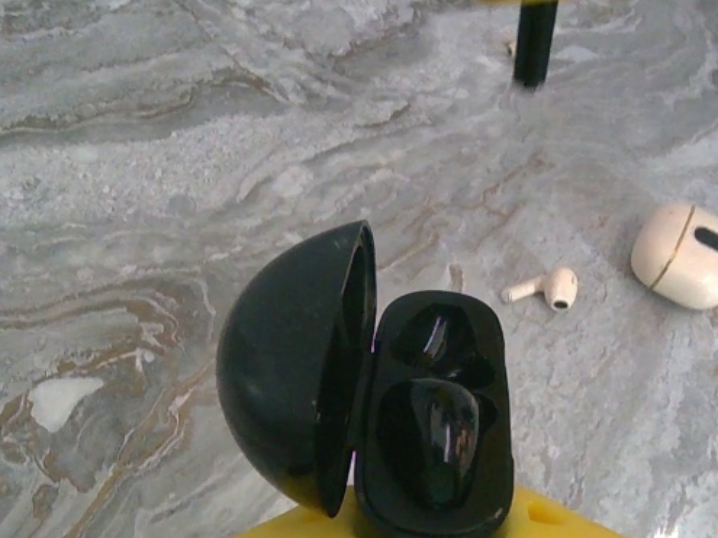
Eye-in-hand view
From the camera's view, a person staring at the beige earbud near x=557, y=284 hears 'look at the lid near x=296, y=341'. Which way do they turn, right or left?
left
Moving from the lid to the beige earbud near x=557, y=284, does the horizontal pixel coordinate increase?
yes
If the gripper traveled in a straight line from the camera to each object, which trip would be shorter, the lid or the beige earbud near x=557, y=284?
the lid
A rangefinder aimed at the beige earbud near x=557, y=284 accidentally measured the lid instead. Is the resulting reading for the beige earbud near x=557, y=284 too low or too high?
too low
